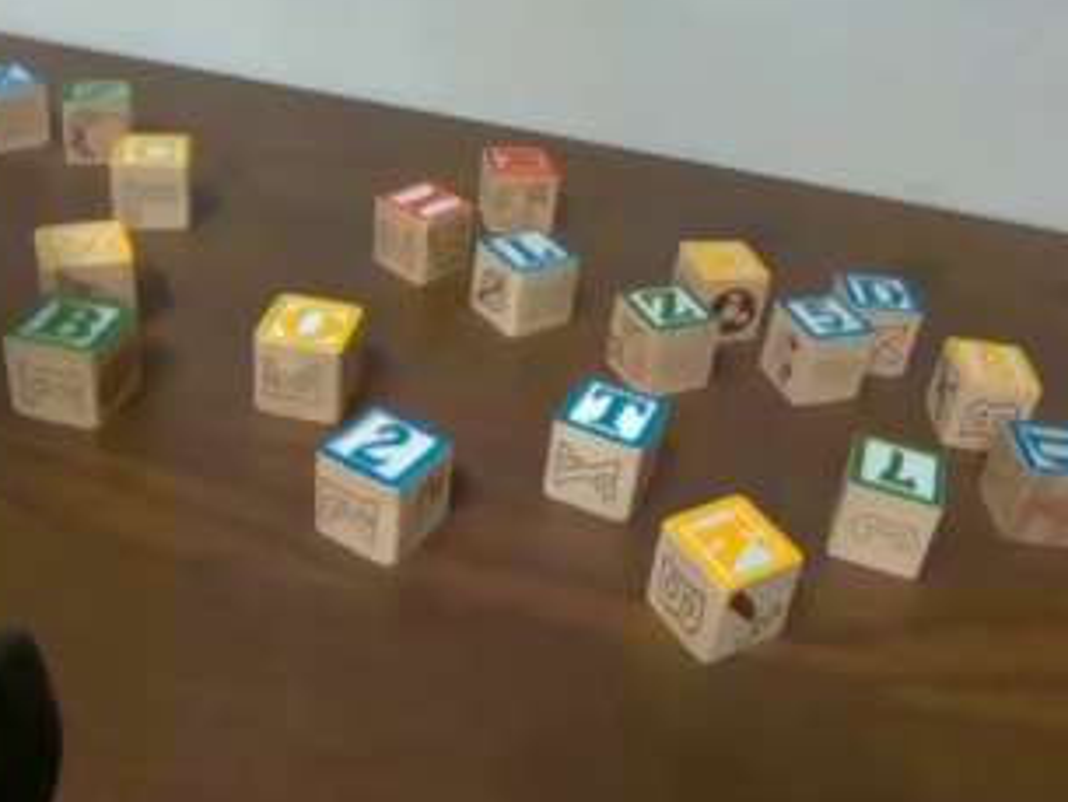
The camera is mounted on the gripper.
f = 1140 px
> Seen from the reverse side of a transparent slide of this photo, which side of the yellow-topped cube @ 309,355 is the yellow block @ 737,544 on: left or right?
Left.
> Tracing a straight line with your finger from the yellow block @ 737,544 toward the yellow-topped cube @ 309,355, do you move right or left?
Left.
